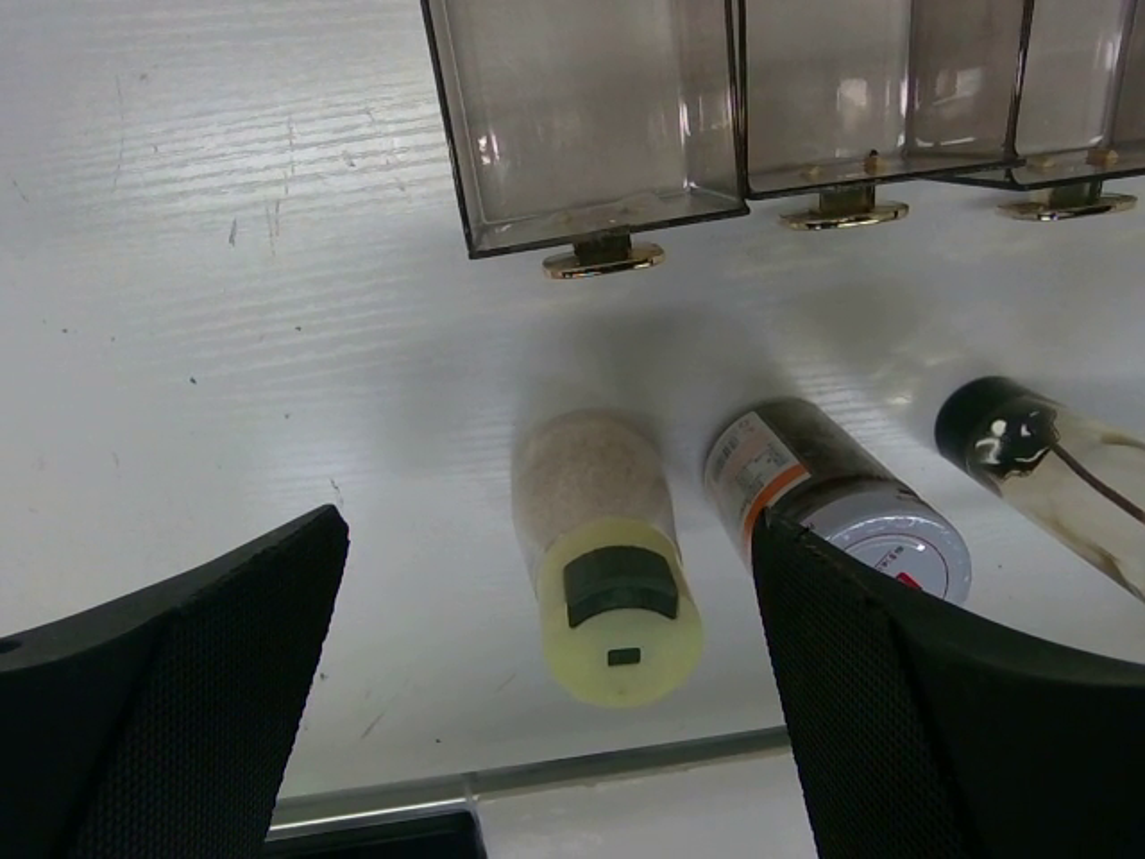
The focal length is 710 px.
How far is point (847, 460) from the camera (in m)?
0.24
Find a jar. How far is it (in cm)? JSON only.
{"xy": [621, 634], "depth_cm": 19.8}
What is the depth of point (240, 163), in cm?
23.9
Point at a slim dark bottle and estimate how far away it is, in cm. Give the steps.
Location: (1063, 466)
Edge pixels: (1030, 520), (1100, 423)
Span in pixels = sqrt((1100 - 1030)^2 + (520 - 423)^2) = 120 px
True span: about 4.1 cm
Depth = focal length * true span / span in pixels = 710 * 4.1 / 120 = 24.3 cm
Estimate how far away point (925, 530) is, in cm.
20.8
